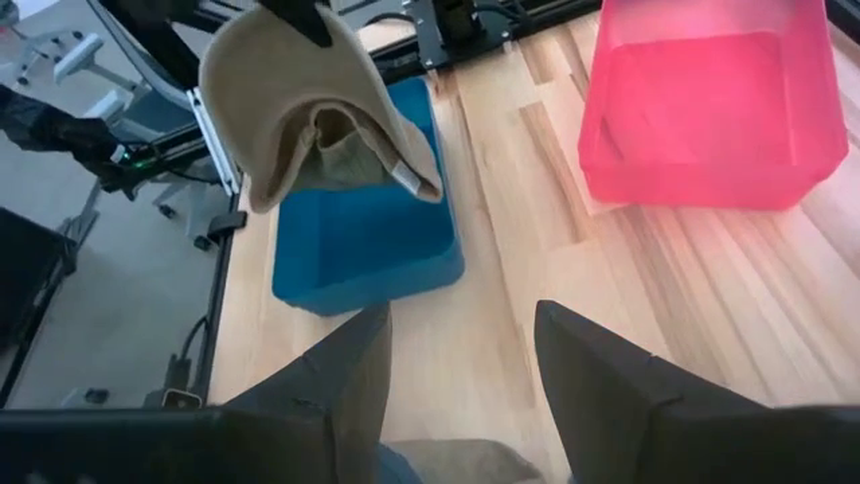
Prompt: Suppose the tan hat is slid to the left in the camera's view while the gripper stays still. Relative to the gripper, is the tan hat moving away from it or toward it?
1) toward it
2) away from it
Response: 2

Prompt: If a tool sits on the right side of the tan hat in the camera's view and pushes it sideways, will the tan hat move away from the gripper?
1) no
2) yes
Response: 2

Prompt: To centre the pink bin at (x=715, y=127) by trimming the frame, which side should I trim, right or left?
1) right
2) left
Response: 2

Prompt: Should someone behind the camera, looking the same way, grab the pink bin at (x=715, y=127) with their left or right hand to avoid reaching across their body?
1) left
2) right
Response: 2

